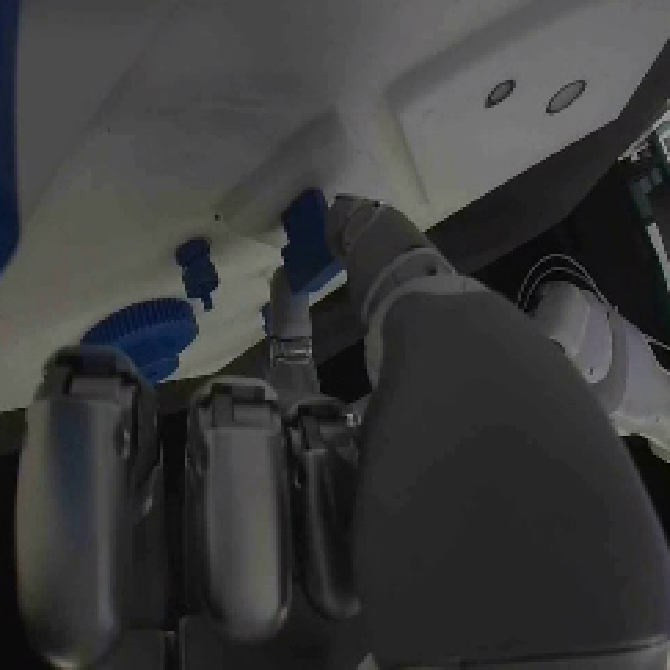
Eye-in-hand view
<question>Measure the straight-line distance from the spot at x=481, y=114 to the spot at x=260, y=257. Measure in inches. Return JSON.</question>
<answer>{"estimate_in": 4.6}</answer>
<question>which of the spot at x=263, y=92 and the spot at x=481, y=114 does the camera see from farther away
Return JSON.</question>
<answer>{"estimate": "spot at x=481, y=114"}</answer>
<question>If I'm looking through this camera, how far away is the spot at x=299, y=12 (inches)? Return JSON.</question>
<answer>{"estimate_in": 2.9}</answer>
